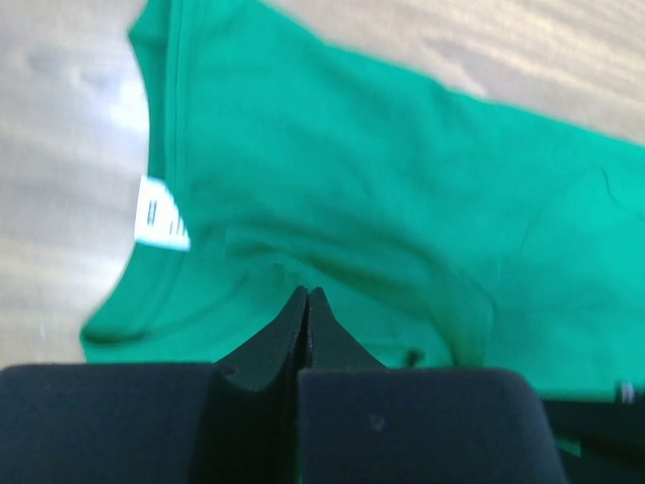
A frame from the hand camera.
Q: quick q: the spot at (351,126) under 50 centimetres from the cam? Return a boolean.
A: True
Q: Which is farther from the spot the photo was taken from, the spot at (284,319) or the spot at (37,71)?
A: It's the spot at (37,71).
Q: Tell me the distance from the camera to the spot at (572,363).
A: 30.8 centimetres or so.
Q: Pick the farther one: the spot at (330,166) or the spot at (574,303).
A: The spot at (574,303) is deeper.
Q: How much distance separates the camera from the spot at (74,99)?
A: Looks like 19.4 centimetres.
